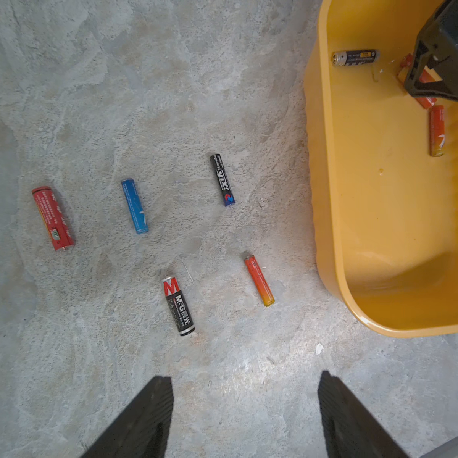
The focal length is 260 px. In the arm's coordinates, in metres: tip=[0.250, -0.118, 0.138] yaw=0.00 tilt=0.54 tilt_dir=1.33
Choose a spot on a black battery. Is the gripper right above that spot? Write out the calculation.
Black battery: at (355, 57)
Where the gripper would land: (229, 307)
Gap right in the picture ≈ 0.113 m
Gap up in the picture ≈ 0.208 m
Picture right, in the arm's axes = (cos(yaw), sin(yaw)) = (cos(0.00), sin(0.00)) = (1.000, 0.000)
Picture up, in the arm's axes = (-sin(yaw), cos(yaw)) = (0.000, 1.000)
Move = gap right × picture right + gap up × picture up = 0.113 × (1.000, 0.000) + 0.208 × (0.000, 1.000) = (0.113, 0.208) m
New position = tip + move = (0.250, -0.118) + (0.113, 0.208) = (0.363, 0.090) m
Distance to move = √(0.113² + 0.208²) = 0.237 m
Lined up (within 0.02 m)? 0.237 ≥ 0.02, so no
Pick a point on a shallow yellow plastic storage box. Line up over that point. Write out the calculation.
Shallow yellow plastic storage box: at (407, 237)
Where the gripper would land: (229, 307)
Gap right in the picture ≈ 0.168 m
Gap up in the picture ≈ 0.057 m
Picture right, in the arm's axes = (cos(yaw), sin(yaw)) = (cos(0.00), sin(0.00)) = (1.000, 0.000)
Picture up, in the arm's axes = (-sin(yaw), cos(yaw)) = (0.000, 1.000)
Move = gap right × picture right + gap up × picture up = 0.168 × (1.000, 0.000) + 0.057 × (0.000, 1.000) = (0.168, 0.057) m
New position = tip + move = (0.250, -0.118) + (0.168, 0.057) = (0.418, -0.061) m
Distance to move = √(0.168² + 0.057²) = 0.177 m
Lined up to begin with (within 0.02 m)? 0.177 ≥ 0.02, so no
